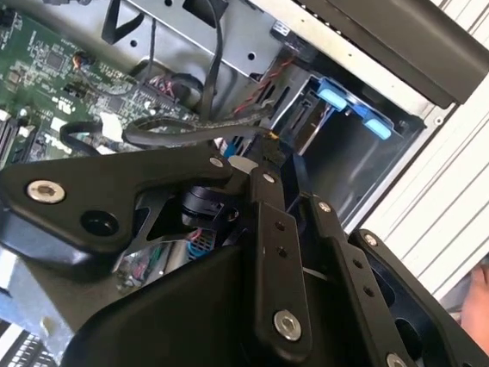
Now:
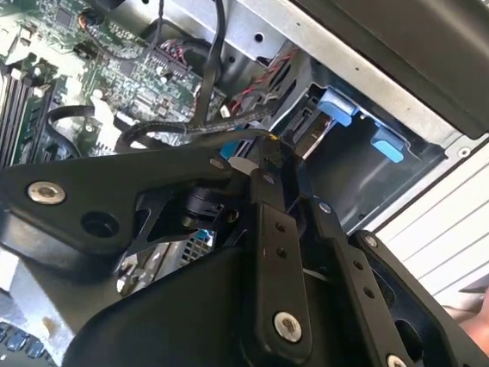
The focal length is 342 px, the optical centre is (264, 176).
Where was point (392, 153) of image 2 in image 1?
[381, 130]
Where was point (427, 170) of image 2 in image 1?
[410, 142]
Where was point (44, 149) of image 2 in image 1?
hidden
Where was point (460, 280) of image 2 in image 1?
[440, 288]
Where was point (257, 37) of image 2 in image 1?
[250, 56]
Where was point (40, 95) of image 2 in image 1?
[25, 134]
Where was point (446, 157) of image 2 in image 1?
[425, 126]
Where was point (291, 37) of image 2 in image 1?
[297, 31]
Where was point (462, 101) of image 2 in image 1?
[432, 75]
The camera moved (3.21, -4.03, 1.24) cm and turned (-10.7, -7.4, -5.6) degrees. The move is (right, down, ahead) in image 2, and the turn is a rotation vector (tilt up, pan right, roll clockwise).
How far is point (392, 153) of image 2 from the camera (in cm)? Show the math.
Same point in image 1: (381, 130)
Lens distortion: small
Without the rotation = (381, 130) rotated by (10.7, 7.4, 5.6) degrees = (447, 73)
Parallax in y = 73 - 153 = -80 px
Pixels from centre = 73 - 176 = -103 px
Depth = (focal length * move down - pixels from centre * move ahead) / parallax = (342 * (-4.03) - (-103) * 1.24) / (-80) = (-1378.26 - (-127.72)) / (-80) = -1250.54 / (-80) = 15.6 cm
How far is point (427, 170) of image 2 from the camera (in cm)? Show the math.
Same point in image 1: (410, 142)
Lens distortion: small
Without the rotation = (410, 142) rotated by (10.7, 7.4, 5.6) degrees = (478, 89)
Parallax in y = 89 - 170 = -81 px
Pixels from centre = 89 - 176 = -87 px
Depth = (focal length * move down - pixels from centre * move ahead) / parallax = (342 * (-4.03) - (-87) * 1.24) / (-81) = (-1378.26 - (-107.88)) / (-81) = -1270.38 / (-81) = 15.7 cm
